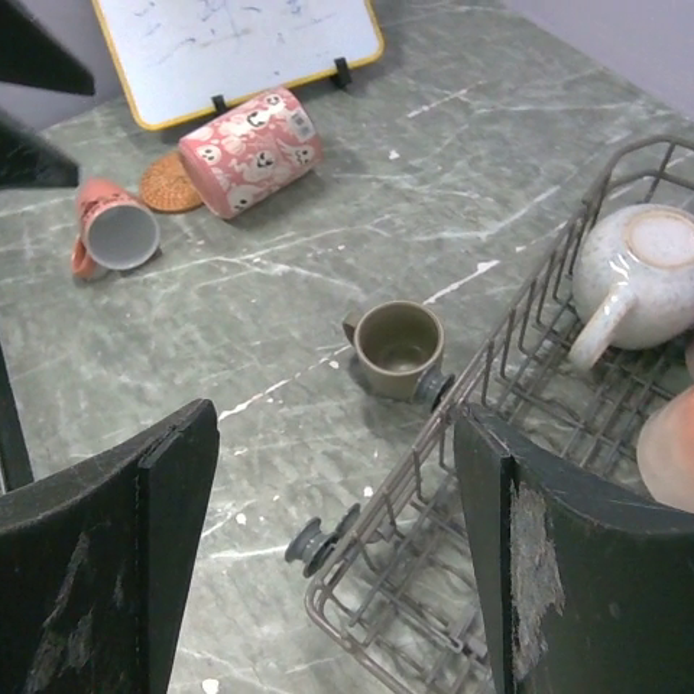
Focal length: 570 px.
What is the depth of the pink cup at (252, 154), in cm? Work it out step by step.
Physical size ~ 8.2 cm
Endpoints: (228, 112), (274, 191)
Apparent size = sqrt((274 - 228)**2 + (191 - 112)**2) = 91 px
Depth = focal length * physical size / apparent size = 570 * 8.2 / 91 = 51.4 cm
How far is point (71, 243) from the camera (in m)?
0.594
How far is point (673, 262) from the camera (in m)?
0.369
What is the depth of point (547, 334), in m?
0.459
